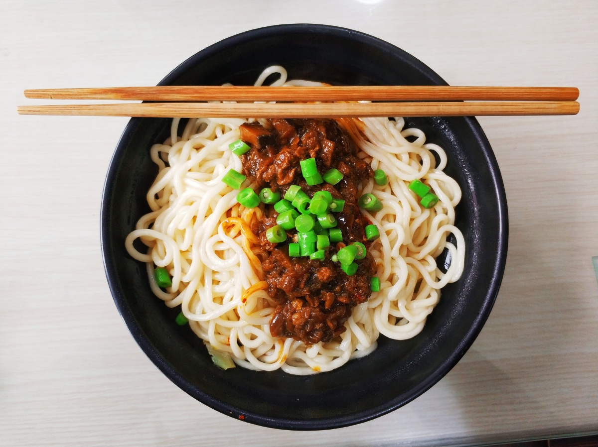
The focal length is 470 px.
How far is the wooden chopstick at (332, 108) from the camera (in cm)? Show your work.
Edges: (17, 108), (580, 108)
Real span ≈ 24.1 cm
Span in the image = 580 − 17 = 563 px
Distance = focal length × real span ÷ span in the image = 470 × 24.1 ÷ 563 = 20.1 cm
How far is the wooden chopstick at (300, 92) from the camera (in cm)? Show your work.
Edges: (23, 92), (580, 92)
Real span ≈ 23.9 cm
Span in the image = 580 − 23 = 557 px
Distance = focal length × real span ÷ span in the image = 470 × 23.9 ÷ 557 = 20.2 cm
